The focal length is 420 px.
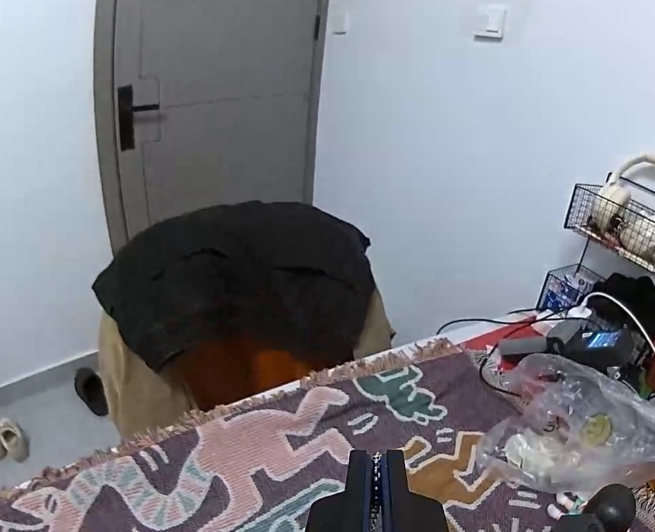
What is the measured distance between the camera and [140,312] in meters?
0.578

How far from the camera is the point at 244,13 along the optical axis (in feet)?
4.449

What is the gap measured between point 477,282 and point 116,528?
1056 mm

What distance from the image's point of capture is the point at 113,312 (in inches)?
22.69

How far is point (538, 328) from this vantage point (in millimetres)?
698

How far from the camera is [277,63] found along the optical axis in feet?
5.012

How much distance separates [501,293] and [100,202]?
139.7 centimetres

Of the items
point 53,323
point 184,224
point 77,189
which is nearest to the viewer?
point 184,224

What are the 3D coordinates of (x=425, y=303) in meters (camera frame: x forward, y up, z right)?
(1.349, -0.121, 0.322)

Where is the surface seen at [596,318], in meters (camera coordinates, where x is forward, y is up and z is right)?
(0.618, -0.072, 0.470)

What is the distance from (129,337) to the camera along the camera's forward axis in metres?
0.561

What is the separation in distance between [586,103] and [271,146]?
1235 millimetres

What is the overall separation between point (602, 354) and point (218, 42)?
153.2 centimetres

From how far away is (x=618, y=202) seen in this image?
64.0 cm

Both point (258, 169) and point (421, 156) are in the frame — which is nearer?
point (421, 156)

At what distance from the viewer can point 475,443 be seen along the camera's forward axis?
47.5 cm

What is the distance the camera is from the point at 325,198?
177.9cm

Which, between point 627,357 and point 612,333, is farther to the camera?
point 612,333

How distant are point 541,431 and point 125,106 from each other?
152.8 cm

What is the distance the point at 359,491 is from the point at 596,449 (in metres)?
0.449

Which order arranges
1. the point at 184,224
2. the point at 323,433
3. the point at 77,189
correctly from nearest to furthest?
the point at 323,433, the point at 184,224, the point at 77,189

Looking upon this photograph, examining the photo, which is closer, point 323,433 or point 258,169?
point 323,433

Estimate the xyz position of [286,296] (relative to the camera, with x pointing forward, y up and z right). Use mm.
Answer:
(692, -50, -68)
